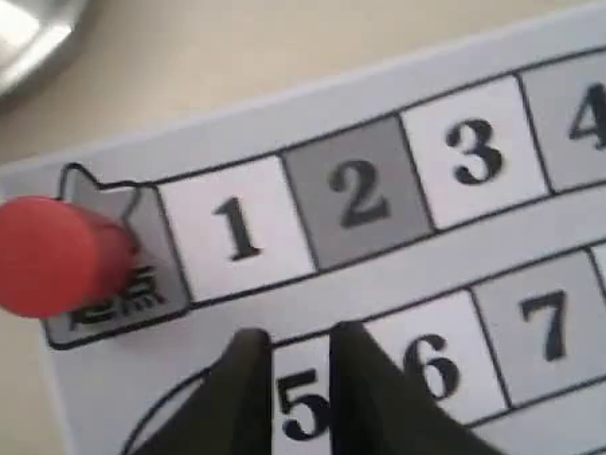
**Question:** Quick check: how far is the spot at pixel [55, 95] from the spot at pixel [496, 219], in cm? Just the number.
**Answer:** 16.7

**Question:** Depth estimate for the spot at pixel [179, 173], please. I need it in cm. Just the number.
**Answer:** 23.9

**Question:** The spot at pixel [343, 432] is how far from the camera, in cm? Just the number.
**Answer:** 10.3

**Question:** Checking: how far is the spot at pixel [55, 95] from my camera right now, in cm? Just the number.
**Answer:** 23.7

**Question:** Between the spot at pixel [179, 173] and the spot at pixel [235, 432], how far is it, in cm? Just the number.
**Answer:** 17.0

